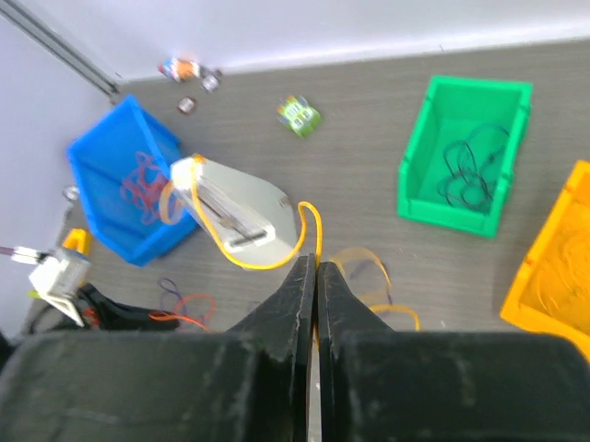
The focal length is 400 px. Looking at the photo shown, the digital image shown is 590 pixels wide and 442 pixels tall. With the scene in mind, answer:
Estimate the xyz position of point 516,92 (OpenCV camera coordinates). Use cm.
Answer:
(26.0, -15.1, 44.6)

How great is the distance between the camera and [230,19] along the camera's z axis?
26.74 inches

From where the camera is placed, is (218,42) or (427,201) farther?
(218,42)

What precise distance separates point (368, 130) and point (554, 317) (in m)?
0.354

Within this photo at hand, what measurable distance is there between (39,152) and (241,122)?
0.435 m

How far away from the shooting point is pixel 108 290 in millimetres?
702

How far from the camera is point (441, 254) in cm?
49.3

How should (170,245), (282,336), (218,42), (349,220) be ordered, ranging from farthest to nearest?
1. (218,42)
2. (170,245)
3. (349,220)
4. (282,336)

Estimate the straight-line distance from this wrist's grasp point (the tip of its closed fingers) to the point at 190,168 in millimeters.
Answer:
328

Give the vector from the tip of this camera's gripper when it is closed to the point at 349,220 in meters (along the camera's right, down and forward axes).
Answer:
(0.071, -0.018, 0.413)

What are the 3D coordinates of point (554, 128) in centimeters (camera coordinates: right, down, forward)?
(33.6, -12.0, 48.9)

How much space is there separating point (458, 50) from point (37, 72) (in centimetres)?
79.4

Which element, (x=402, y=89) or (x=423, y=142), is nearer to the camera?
(x=423, y=142)

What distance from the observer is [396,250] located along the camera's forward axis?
51.9 cm

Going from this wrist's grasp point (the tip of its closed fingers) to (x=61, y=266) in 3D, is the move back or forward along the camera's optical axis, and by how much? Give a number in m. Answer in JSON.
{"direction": "forward", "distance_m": 0.254}

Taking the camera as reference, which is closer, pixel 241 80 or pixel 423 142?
pixel 423 142

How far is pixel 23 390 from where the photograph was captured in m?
0.033

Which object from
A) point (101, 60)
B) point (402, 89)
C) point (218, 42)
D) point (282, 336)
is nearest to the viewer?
point (282, 336)

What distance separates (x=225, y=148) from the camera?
2.332 ft

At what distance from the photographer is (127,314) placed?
18.35 inches

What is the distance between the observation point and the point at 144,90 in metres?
0.868

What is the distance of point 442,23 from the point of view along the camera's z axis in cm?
58.2

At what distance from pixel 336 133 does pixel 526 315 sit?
1.232ft

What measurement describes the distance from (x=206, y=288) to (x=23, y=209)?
1.508 ft

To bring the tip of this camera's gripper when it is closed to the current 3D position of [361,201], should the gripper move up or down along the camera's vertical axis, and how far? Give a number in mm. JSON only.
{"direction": "up", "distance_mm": 46}

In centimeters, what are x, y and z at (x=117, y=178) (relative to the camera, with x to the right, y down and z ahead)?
(-32.2, -7.8, 74.9)

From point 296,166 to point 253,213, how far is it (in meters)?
0.160
